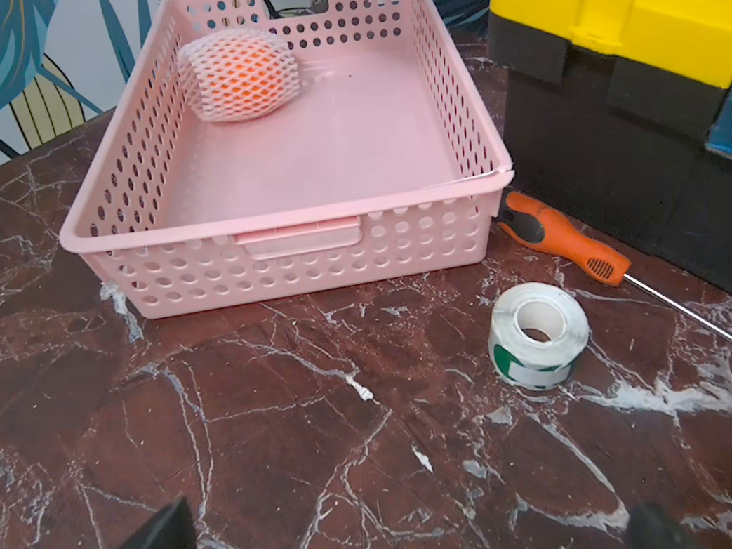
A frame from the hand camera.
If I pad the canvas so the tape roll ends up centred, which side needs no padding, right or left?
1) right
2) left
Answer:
2
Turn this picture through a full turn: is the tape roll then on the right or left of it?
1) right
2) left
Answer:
1
